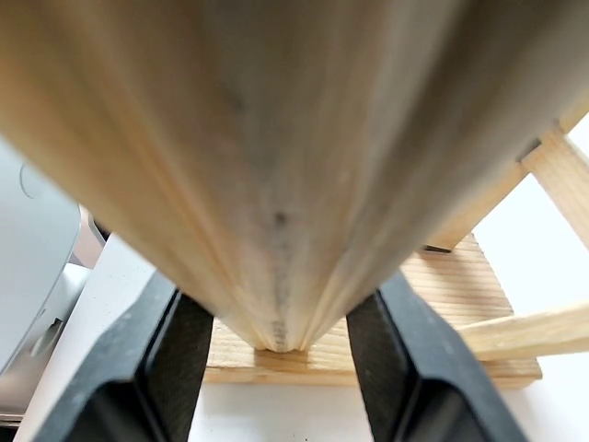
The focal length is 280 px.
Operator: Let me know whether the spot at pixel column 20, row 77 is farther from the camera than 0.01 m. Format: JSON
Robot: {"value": true}
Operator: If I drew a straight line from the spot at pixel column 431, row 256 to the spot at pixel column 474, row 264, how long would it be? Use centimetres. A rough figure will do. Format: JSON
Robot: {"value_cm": 4}
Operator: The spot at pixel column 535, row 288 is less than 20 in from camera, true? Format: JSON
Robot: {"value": true}
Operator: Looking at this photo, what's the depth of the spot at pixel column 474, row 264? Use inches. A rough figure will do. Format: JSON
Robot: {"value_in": 9}
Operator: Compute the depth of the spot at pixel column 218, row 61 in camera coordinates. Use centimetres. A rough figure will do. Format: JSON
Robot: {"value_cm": 3}
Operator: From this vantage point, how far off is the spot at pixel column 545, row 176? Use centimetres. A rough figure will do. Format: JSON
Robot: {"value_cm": 15}
